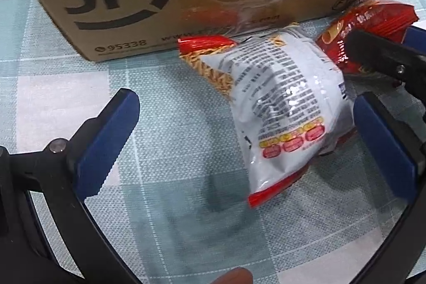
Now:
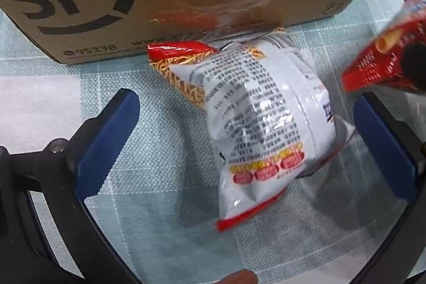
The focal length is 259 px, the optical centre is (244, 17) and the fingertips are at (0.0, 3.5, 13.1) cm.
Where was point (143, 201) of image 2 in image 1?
[172, 188]
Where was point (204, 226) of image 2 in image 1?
[230, 209]
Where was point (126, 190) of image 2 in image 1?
[155, 179]
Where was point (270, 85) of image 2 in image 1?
[292, 67]
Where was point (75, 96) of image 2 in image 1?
[104, 91]
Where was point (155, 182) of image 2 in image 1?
[183, 169]
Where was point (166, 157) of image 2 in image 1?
[193, 144]
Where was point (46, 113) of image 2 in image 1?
[74, 108]
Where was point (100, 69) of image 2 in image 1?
[128, 65]
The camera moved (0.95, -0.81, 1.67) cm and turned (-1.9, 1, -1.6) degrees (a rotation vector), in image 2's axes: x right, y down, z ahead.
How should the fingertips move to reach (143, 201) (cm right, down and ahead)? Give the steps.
Match in image 1: (172, 188)
Lens distortion: too large to triangulate
Depth by eye ≈ 11.1 cm
Right of the camera ≈ -5.8 cm
Down from the camera ≈ 10.5 cm
From the fingertips = (right, down, depth) − fingertips = (-5.8, 10.5, 11.1) − (0.0, 3.5, 13.1) = (-5.8, 7.0, -2.0) cm
Would closing now pinch that exact spot? no
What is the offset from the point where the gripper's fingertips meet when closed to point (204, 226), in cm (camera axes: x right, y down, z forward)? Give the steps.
Match in image 1: (230, 209)
Lens distortion: too large to triangulate
Depth by eye ≈ 11.1 cm
Right of the camera ≈ -2.4 cm
Down from the camera ≈ 12.1 cm
From the fingertips = (right, down, depth) − fingertips = (-2.4, 12.1, 11.1) − (0.0, 3.5, 13.1) = (-2.4, 8.6, -2.0) cm
Would closing now pinch that exact spot? no
